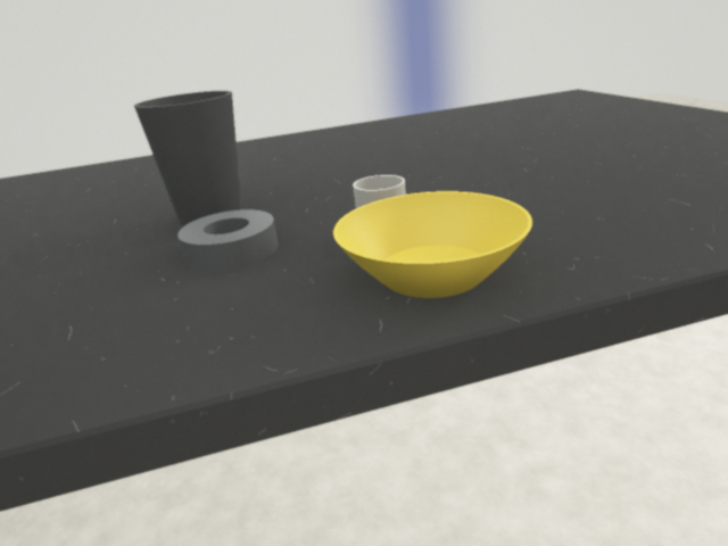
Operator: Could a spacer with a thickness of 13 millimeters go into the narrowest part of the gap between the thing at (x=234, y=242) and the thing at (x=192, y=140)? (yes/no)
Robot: Yes.
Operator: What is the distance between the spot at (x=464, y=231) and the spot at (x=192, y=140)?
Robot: 208 millimeters.
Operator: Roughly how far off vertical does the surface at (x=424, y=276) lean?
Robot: 37 degrees.
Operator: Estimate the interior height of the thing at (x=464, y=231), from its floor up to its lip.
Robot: 28 millimeters.
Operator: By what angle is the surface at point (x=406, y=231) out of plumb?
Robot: 40 degrees.
